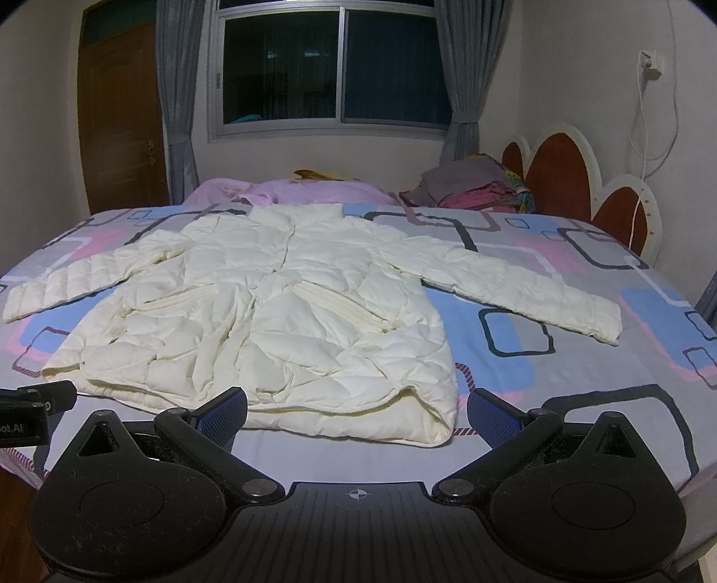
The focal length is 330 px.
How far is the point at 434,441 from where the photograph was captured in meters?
0.281

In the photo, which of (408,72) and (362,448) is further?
(408,72)

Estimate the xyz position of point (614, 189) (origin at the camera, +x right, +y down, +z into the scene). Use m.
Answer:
(1.029, -0.485, 1.004)

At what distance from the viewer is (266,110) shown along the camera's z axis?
185.9 centimetres

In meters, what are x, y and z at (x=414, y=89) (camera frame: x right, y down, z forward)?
(0.351, -1.431, 1.823)

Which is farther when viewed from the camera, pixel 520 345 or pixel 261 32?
pixel 261 32

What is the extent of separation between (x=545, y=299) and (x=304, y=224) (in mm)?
493

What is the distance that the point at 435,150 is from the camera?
6.627 ft

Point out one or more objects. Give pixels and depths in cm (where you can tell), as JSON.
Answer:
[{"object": "red-and-white headboard", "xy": [583, 180], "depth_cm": 119.3}, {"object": "dark window", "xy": [332, 67]}]

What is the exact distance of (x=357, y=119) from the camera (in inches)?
75.90

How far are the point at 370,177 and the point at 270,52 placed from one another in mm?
1120

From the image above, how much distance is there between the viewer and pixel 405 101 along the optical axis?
186.8cm

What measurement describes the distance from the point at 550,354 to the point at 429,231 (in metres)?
0.439

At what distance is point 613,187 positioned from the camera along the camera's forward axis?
1005 millimetres

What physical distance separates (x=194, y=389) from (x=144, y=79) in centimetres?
235.5

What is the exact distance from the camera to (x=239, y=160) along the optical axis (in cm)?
197.3

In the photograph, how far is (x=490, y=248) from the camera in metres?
0.682

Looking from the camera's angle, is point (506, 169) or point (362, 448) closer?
point (362, 448)
